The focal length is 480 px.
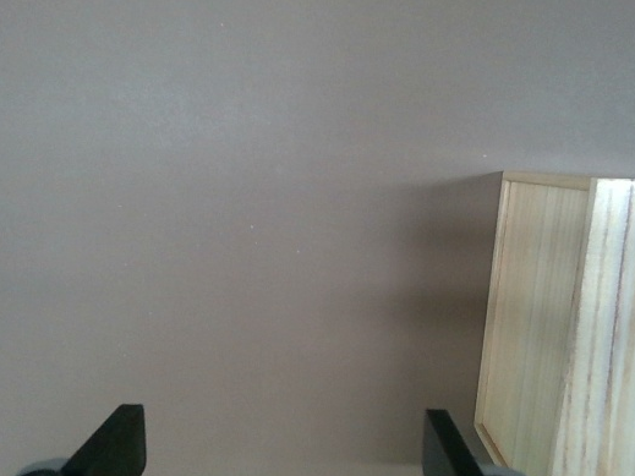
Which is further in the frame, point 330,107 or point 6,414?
point 6,414

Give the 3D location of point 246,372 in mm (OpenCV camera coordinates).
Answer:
(-96, 183, 636)

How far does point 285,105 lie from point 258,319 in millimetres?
274

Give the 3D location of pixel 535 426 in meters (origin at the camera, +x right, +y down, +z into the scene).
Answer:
(0.217, 0.187, 0.462)

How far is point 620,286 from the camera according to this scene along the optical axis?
1.280ft

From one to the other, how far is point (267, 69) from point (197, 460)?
0.537 metres

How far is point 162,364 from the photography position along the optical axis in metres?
0.636

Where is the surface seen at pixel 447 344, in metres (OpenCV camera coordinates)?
(0.172, 0.141, 0.623)

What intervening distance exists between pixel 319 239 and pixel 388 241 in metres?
0.087

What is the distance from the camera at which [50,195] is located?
603 millimetres

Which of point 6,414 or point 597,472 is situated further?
point 6,414

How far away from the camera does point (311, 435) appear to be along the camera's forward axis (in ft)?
2.125

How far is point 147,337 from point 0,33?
41.3cm

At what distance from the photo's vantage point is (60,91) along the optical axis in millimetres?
583

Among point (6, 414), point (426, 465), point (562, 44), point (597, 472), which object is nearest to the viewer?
point (426, 465)

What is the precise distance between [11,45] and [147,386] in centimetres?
46.1

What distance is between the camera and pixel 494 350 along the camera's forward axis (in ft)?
1.933

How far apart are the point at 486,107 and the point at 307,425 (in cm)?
47.4

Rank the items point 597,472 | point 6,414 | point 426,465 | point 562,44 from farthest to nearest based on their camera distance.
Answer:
1. point 6,414
2. point 562,44
3. point 597,472
4. point 426,465

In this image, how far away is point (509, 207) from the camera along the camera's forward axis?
56.8cm

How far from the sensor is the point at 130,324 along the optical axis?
24.74 inches

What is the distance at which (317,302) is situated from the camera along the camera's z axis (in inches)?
24.32
